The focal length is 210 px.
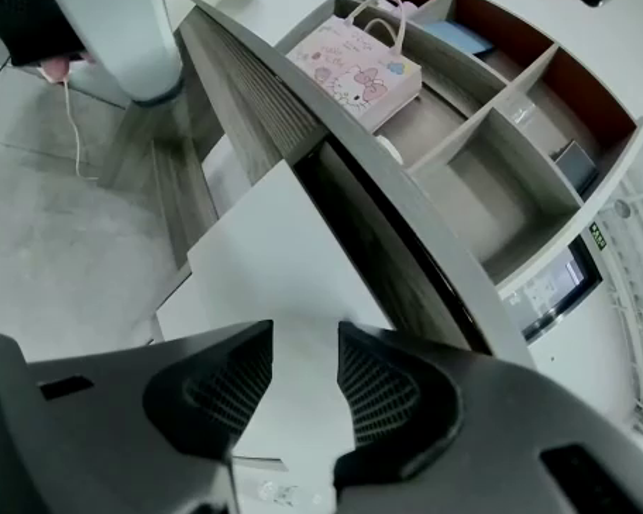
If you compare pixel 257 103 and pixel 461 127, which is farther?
pixel 461 127

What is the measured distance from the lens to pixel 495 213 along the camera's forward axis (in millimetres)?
400

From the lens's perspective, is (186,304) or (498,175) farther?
(498,175)

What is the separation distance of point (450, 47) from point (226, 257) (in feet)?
1.933

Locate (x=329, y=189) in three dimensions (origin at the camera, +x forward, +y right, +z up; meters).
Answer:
(0.140, 0.006, 0.046)

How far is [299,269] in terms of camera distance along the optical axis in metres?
0.121

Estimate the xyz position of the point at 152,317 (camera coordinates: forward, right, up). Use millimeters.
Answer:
(247, -231, -93)

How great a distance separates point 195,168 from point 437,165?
29.54 inches

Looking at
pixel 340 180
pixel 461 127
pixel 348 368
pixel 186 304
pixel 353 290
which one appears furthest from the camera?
pixel 461 127

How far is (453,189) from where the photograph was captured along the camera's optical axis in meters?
0.435

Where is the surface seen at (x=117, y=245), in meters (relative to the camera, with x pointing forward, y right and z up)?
(0.553, -0.696, 0.012)

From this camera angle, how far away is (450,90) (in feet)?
1.289

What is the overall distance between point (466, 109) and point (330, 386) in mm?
613

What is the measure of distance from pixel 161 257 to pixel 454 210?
94.7 cm

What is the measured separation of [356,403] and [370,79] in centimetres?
56.8

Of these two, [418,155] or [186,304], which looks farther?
[418,155]

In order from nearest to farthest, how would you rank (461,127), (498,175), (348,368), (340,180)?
(348,368) < (340,180) < (461,127) < (498,175)

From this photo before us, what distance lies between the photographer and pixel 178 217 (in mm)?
505

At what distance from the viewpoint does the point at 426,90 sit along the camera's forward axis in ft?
1.414

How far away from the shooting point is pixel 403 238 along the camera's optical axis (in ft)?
0.392

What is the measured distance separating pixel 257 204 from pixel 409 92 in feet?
1.710

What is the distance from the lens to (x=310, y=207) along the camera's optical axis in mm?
121

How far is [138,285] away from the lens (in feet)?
1.868
